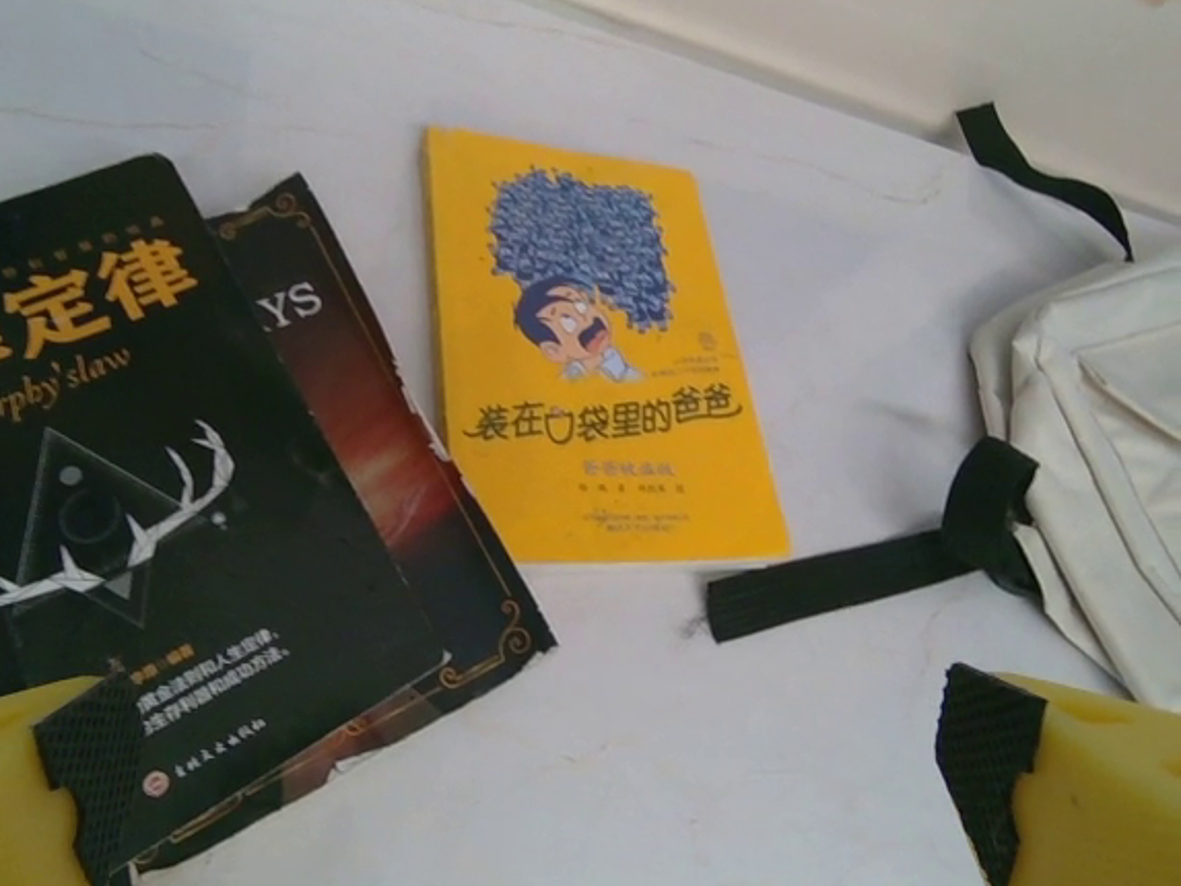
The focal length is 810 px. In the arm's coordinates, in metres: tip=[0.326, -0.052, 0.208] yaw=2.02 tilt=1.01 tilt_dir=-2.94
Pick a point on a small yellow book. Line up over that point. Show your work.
Small yellow book: pixel (606, 345)
Spot straight below the gripper: (313, 815)
Error right in the picture ≈ 0.102 m
Error up in the picture ≈ 0.188 m
Picture right, in the arm's axes = (cos(yaw), sin(yaw)) = (cos(2.02), sin(2.02)) = (-0.434, 0.901)
Picture up, in the arm's axes = (-sin(yaw), cos(yaw)) = (-0.901, -0.434)
Move = error right · picture right + error up · picture up = 0.102 · (-0.434, 0.901) + 0.188 · (-0.901, -0.434) = (-0.214, 0.010) m
Goal = tip + move = (0.326, -0.052) + (-0.214, 0.010) = (0.112, -0.042) m
Distance to move = √((-0.214)² + 0.010²) = 0.214 m
Lined up before the move (within 0.02 m)? 0.214 ≥ 0.02, so no
